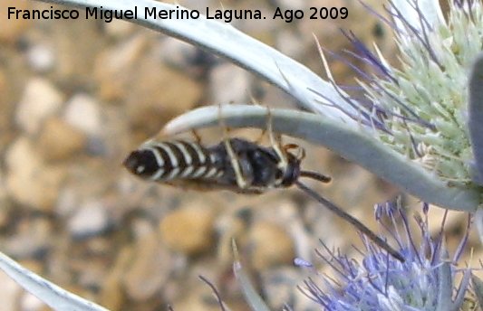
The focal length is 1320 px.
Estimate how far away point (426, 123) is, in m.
0.108
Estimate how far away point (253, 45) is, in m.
0.111
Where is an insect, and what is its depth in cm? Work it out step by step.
Pixel: (235, 171)
Endpoints: (131, 152), (400, 255)
Size in pixels = √((400 - 131)² + (255 - 152)²) = 288 px
Physical size ≈ 2.1 cm
Depth = focal length × physical size / size in pixels = 1320 × 2.1 / 288 = 9.6 cm
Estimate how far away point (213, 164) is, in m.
0.095
